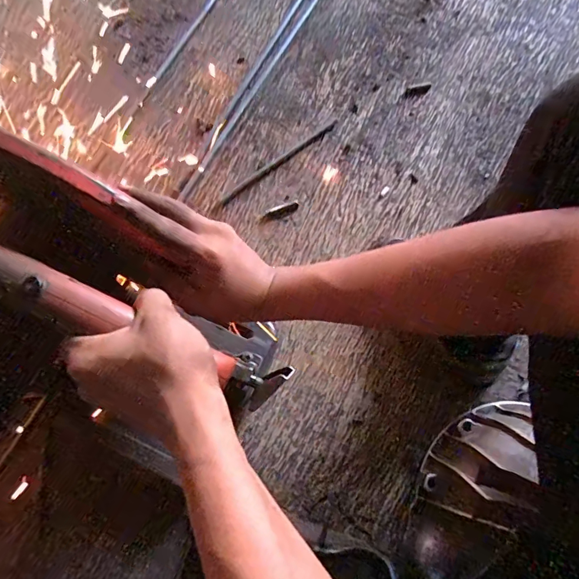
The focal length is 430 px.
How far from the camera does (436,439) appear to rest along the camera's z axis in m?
0.655

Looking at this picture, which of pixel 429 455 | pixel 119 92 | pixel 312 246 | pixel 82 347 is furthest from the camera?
pixel 119 92

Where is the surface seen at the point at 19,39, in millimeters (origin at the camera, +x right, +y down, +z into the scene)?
(-534, -493, 842)

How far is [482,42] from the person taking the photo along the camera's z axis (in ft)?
2.914

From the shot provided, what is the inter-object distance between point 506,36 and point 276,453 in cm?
95.1

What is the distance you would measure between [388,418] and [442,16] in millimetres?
835

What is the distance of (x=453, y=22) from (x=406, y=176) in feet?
1.278

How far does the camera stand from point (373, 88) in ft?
2.799

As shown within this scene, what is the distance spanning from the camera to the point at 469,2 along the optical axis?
0.924m

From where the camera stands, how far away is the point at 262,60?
0.855 m

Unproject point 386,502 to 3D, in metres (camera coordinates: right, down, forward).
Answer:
(0.144, 0.317, 0.635)

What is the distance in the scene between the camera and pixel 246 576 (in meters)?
0.201

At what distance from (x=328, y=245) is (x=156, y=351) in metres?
0.526

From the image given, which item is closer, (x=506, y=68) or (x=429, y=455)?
(x=429, y=455)

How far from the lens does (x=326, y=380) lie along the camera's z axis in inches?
26.93

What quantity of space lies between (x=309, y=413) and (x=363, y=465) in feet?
0.370

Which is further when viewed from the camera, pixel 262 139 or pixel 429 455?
pixel 262 139

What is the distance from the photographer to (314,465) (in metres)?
0.649

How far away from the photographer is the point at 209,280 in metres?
0.354

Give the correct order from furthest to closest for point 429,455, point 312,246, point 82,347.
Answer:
point 312,246, point 429,455, point 82,347

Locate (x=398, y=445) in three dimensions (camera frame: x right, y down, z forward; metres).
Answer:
(0.169, 0.242, 0.662)

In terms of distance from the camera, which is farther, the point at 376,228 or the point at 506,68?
the point at 506,68

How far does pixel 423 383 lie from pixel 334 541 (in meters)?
0.272
